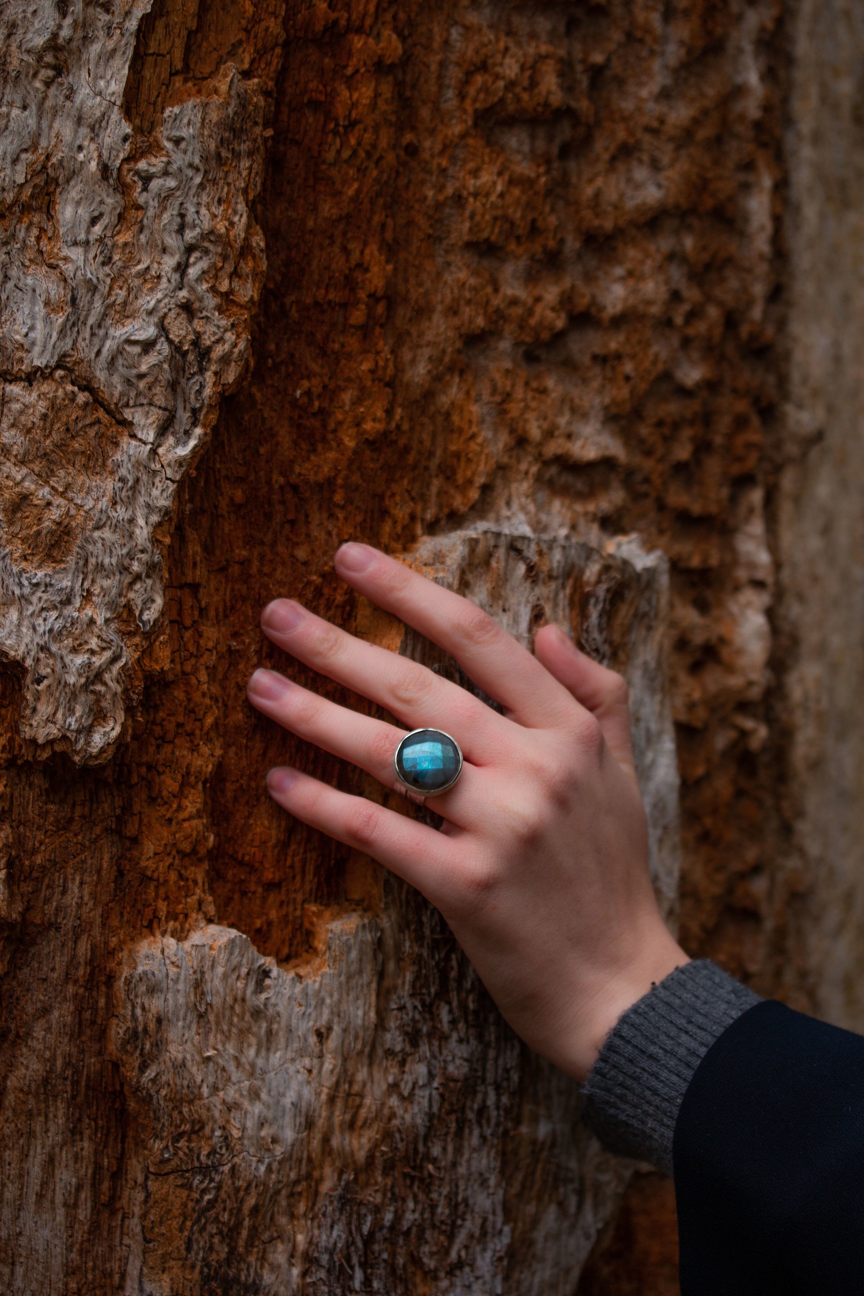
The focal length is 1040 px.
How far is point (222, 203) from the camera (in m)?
0.35
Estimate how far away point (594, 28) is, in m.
0.43
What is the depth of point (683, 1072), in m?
0.35
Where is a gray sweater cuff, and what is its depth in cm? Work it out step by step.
Position in the image: (658, 1060)
Endpoints: (606, 1146), (715, 964)
Size in the image = sqrt((715 - 606)**2 + (1146 - 964)**2) = 212 px
True size ~ 7.2 cm
Depth = focal length * true size / size in the image = 1040 * 7.2 / 212 = 35.3 cm
